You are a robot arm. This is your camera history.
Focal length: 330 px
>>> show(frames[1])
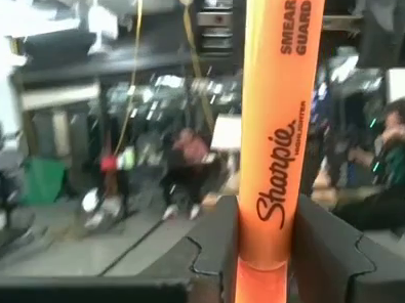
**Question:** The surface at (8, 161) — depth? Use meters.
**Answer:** 4.23 meters.

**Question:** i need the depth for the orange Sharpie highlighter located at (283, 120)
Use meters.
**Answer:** 0.08 meters.

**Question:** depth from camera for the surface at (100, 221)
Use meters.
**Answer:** 4.41 meters.

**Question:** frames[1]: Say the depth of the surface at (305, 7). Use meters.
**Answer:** 0.07 meters.

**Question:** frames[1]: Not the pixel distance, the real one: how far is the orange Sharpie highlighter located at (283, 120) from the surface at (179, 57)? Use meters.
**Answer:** 4.78 meters.

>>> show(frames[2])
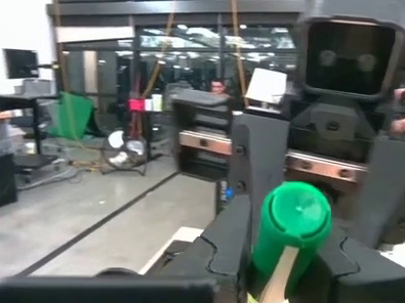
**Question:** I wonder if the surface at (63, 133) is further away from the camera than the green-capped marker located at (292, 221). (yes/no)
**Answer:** Yes.

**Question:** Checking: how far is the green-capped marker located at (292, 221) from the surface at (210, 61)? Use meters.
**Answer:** 4.86 meters.

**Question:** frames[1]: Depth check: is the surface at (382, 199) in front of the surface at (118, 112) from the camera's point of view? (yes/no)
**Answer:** Yes.

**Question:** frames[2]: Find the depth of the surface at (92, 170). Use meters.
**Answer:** 4.59 meters.

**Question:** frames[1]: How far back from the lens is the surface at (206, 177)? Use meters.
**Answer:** 4.15 meters.

